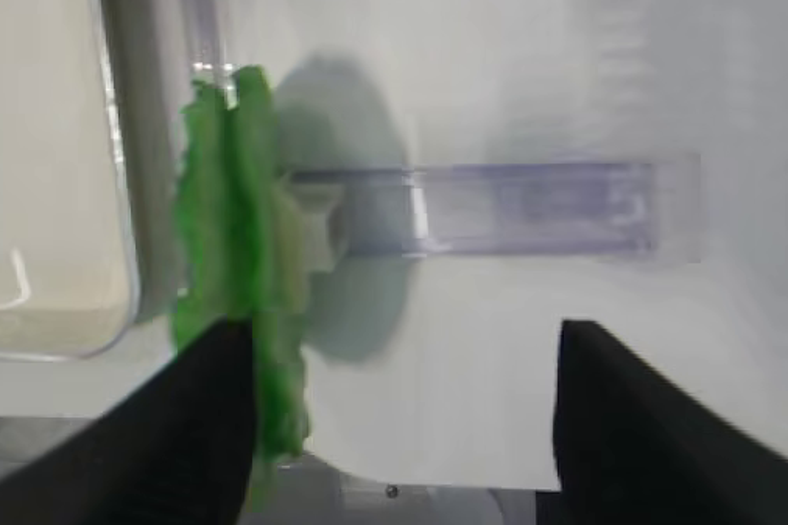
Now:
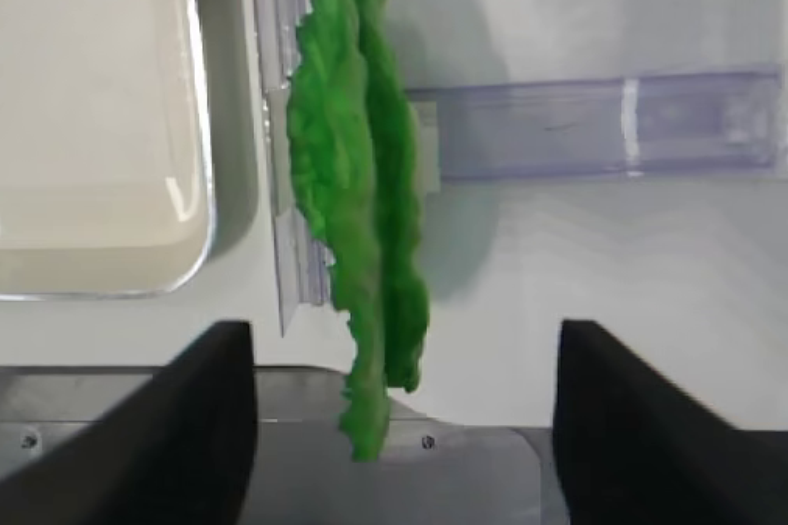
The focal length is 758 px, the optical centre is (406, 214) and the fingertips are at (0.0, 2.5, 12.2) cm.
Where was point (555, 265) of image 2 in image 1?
[456, 334]
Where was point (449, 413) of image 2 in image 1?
[366, 469]
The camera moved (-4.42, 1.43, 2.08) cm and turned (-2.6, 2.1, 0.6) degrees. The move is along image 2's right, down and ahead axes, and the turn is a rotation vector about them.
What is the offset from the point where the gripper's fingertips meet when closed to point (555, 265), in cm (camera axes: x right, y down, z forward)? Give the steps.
Match in image 1: (456, 334)
Lens distortion: small
Without the rotation = (456, 334) rotated by (2.6, -2.1, -0.6) degrees = (429, 298)
Disparity in x = 429 − 555 = -126 px
Pixels from centre = 429 − 406 = 23 px
Depth = (focal length × move right − pixels from centre × move ahead) ÷ disparity = (758 × (-4.42) − 23 × 2.08) ÷ (-126) = (-3350.36 − 47.84) ÷ (-126) = -3398.2 ÷ (-126) = 27.0 cm
Right of the camera = (x − centre x) × depth ÷ focal length = (555 − 406) × 27.0 ÷ 758 = 5.3 cm
Down from the camera = (y − centre y) × depth ÷ focal length = (265 − 214) × 27.0 ÷ 758 = 1.8 cm
Offset = (right, down, depth) − fingertips = (5.3, 1.8, 27.0) − (0.0, 2.5, 12.2) = (5.3, -0.7, 14.8) cm
Is that point where the fingertips would close? no
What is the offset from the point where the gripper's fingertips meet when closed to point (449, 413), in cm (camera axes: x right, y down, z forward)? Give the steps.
Match in image 1: (366, 469)
Lens distortion: small
Without the rotation = (366, 469) rotated by (2.6, -2.1, -0.6) degrees = (341, 432)
Disparity in x = 341 − 449 = -108 px
Pixels from centre = 341 − 406 = -65 px
Depth = (focal length × move right − pixels from centre × move ahead) ÷ disparity = (758 × (-4.42) − (-65) × 2.08) ÷ (-108) = (-3350.36 − (-135.2)) ÷ (-108) = -3215.16 ÷ (-108) = 29.8 cm
Right of the camera = (x − centre x) × depth ÷ focal length = (449 − 406) × 29.8 ÷ 758 = 1.7 cm
Down from the camera = (y − centre y) × depth ÷ focal length = (413 − 214) × 29.8 ÷ 758 = 7.8 cm
Offset = (right, down, depth) − fingertips = (1.7, 7.8, 29.8) − (0.0, 2.5, 12.2) = (1.7, 5.3, 17.6) cm
Is that point where the fingertips would close? no
